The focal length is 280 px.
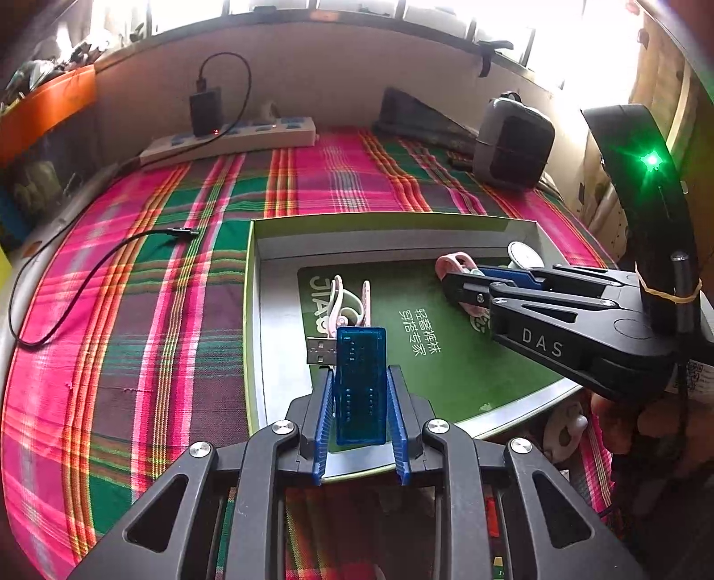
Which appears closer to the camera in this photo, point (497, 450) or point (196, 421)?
point (497, 450)

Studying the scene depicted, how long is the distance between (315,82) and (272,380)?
0.445m

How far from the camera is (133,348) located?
13.0cm

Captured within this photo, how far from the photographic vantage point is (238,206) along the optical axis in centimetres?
22.1

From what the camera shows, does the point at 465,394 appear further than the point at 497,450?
Yes

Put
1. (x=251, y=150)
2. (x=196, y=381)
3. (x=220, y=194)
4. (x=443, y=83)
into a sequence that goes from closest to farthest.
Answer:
(x=196, y=381) → (x=220, y=194) → (x=251, y=150) → (x=443, y=83)

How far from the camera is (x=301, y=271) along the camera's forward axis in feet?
0.594

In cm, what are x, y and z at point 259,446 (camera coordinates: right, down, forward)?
(-2.8, 4.1, 6.9)

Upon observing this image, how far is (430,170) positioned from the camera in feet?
1.078

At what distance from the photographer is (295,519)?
0.310 ft

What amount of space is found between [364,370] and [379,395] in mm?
13

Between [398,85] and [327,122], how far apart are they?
0.141 meters

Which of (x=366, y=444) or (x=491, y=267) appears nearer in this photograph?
(x=366, y=444)

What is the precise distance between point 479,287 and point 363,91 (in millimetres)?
410

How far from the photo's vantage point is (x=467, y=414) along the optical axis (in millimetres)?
135

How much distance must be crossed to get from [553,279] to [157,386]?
0.246m

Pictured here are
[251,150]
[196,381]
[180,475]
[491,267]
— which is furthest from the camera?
[251,150]

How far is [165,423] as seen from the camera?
110mm

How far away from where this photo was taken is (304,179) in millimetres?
261

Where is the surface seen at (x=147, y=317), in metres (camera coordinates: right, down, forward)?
(-0.139, 0.009, 0.145)

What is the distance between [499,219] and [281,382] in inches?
8.01

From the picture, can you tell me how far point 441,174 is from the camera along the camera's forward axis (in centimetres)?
32.6

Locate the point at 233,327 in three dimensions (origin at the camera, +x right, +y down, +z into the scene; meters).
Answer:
(-0.073, 0.014, 0.151)
